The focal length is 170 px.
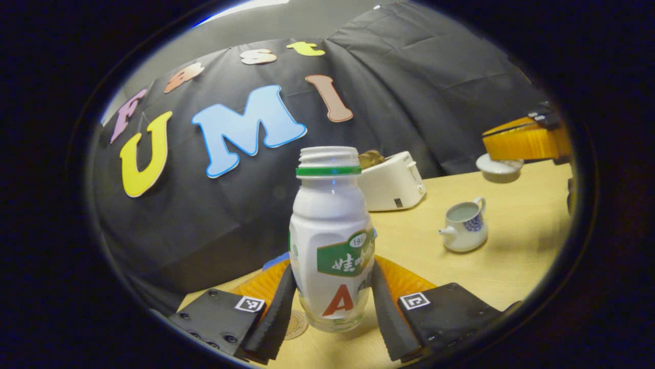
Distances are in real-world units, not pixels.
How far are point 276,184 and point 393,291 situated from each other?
47.8 cm

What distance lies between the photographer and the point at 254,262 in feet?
1.481

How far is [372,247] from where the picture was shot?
3.79 inches

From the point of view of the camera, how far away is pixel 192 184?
1.241 ft

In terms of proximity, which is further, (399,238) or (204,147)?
(204,147)

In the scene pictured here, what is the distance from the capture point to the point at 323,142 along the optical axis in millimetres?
585

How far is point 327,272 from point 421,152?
80.0 cm

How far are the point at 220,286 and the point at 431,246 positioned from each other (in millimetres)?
635

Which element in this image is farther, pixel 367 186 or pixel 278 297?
pixel 367 186

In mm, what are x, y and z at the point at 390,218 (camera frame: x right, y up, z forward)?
(174, -102, 453)

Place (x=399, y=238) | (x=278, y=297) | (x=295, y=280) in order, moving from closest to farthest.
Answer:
(x=278, y=297), (x=295, y=280), (x=399, y=238)

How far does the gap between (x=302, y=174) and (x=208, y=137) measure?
1.725ft

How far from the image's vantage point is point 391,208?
18.77 inches

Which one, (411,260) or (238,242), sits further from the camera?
(238,242)

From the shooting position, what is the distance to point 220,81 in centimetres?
42.0

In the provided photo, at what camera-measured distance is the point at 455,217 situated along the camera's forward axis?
0.213m

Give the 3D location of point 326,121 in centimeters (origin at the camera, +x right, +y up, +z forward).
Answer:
(-1.7, 29.3, 60.1)

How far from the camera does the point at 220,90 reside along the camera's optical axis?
0.420 meters

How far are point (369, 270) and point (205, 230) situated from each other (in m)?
0.514

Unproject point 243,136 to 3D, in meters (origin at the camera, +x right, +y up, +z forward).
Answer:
(-0.280, 0.188, 0.455)

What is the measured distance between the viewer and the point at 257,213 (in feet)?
1.526

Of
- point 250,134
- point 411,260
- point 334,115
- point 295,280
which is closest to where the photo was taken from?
point 295,280

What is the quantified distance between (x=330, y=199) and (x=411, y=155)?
765 millimetres
